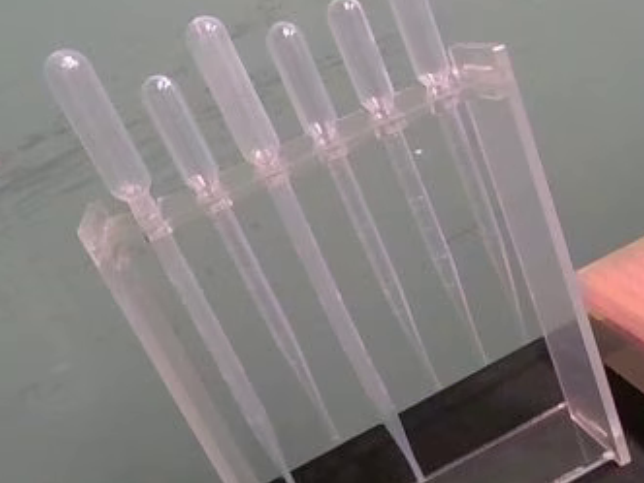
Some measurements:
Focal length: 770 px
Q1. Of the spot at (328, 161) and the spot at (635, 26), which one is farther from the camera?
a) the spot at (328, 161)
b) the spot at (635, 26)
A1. b

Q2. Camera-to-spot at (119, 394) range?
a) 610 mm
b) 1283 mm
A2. a

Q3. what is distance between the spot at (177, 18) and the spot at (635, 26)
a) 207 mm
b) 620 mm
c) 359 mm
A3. c

